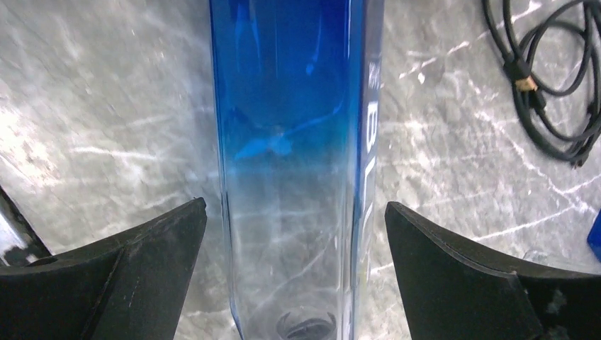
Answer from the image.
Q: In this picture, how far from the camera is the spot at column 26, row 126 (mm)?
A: Somewhere near 139 millimetres.
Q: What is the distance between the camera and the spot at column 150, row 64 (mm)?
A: I'd estimate 158 millimetres.
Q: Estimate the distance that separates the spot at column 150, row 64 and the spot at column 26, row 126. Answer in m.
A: 0.062 metres or so.
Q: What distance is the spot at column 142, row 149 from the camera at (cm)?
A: The spot at column 142, row 149 sits about 15.9 centimetres away.
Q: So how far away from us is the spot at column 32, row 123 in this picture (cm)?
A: It's about 14.0 centimetres away.
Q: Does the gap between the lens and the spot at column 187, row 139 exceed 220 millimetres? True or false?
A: false
